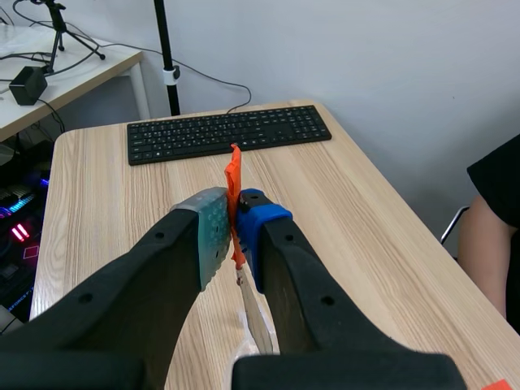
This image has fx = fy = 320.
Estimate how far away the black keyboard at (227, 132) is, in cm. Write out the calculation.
True span ≈ 42.7 cm
Opposite edges: (126, 145), (323, 120)
Span in the image = √((323 - 126)² + (145 - 120)²) = 199 px
Depth = focal length · true span / span in the image = 320 · 42.7 / 199 = 68.7 cm
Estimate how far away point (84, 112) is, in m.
1.066
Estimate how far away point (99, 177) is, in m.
0.582
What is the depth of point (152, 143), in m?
0.636
